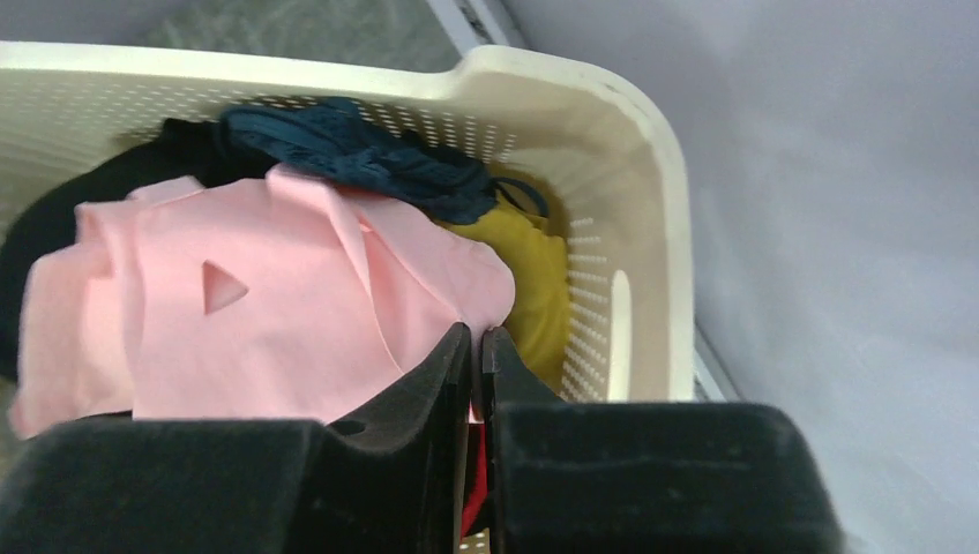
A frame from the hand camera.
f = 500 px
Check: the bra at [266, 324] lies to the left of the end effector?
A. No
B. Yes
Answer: B.
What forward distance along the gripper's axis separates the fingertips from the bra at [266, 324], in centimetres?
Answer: 1.9 centimetres
